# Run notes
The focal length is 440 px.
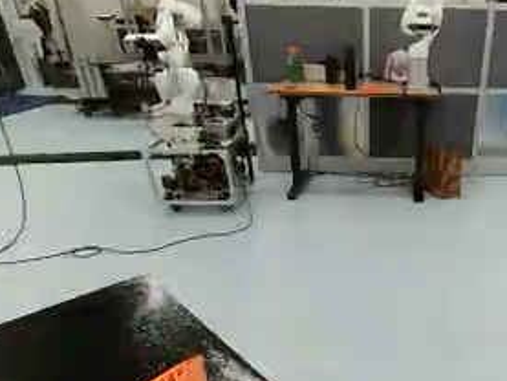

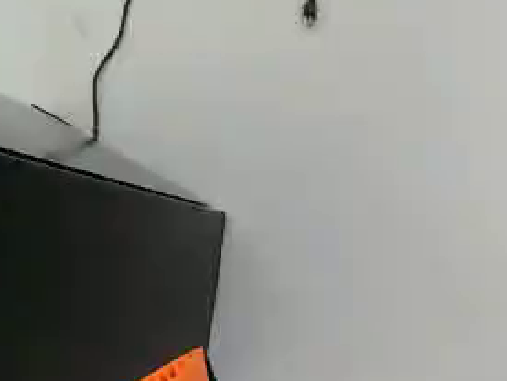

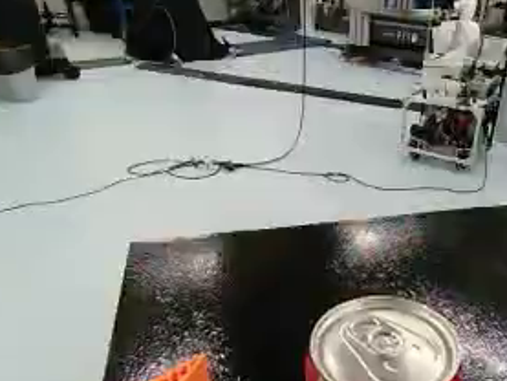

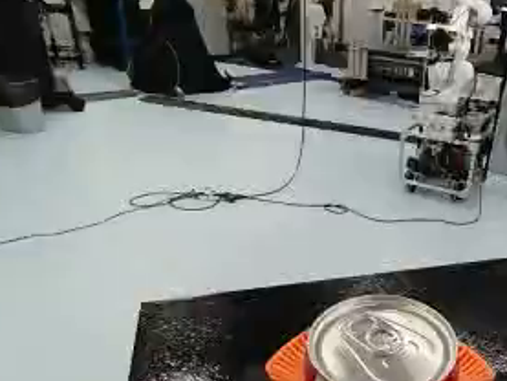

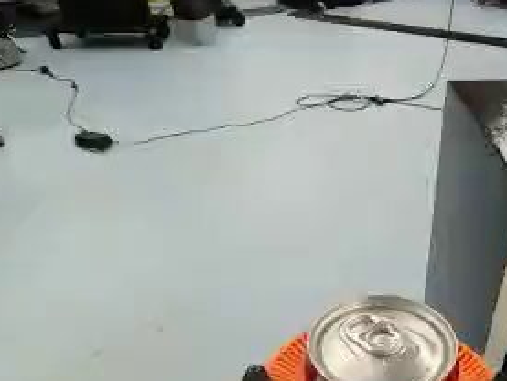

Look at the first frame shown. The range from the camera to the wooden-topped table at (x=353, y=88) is 2.96 m.
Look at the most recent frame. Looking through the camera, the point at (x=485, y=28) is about 4.44 m away.
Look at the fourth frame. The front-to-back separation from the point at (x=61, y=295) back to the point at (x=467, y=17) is 0.51 m.
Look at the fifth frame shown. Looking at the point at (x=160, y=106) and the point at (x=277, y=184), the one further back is the point at (x=160, y=106).
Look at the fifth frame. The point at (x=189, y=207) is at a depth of 2.04 m.
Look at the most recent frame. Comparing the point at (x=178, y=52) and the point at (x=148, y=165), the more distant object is the point at (x=178, y=52).
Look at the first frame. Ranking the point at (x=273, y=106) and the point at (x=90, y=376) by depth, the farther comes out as the point at (x=273, y=106).
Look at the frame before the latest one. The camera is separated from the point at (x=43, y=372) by 1.53 m.
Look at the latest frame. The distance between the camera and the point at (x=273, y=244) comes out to 1.73 m.
